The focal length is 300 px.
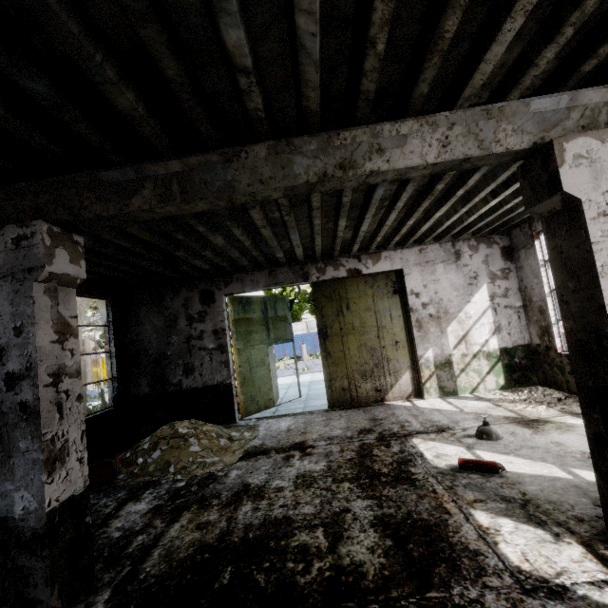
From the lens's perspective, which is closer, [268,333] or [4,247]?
[4,247]

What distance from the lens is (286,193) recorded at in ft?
11.0

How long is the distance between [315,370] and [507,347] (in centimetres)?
1178

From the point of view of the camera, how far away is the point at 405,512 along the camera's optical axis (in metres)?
3.82

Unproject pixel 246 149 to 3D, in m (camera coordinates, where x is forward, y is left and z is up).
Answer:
(3.05, 0.58, 1.55)

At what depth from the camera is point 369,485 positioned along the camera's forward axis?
456 cm

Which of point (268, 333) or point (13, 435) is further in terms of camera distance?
point (268, 333)

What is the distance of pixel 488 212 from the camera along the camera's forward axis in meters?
7.16

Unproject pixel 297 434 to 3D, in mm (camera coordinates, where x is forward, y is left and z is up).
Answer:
(7289, 148, -3132)

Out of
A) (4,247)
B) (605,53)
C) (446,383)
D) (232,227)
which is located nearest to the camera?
(605,53)

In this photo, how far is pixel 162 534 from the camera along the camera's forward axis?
4059 millimetres

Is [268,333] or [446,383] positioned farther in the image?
[268,333]

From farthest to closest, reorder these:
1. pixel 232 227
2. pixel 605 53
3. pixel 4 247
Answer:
pixel 232 227, pixel 4 247, pixel 605 53

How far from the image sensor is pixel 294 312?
1564 inches

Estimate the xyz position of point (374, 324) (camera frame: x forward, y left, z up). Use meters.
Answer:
(9.32, -2.17, -0.63)

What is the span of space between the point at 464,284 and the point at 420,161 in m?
6.91

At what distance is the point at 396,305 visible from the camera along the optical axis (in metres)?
9.33

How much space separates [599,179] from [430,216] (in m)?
3.88

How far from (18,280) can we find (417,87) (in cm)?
438

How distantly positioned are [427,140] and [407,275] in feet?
20.9

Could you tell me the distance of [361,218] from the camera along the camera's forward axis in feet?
20.8

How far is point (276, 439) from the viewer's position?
23.5ft

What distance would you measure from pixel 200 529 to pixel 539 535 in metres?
3.96
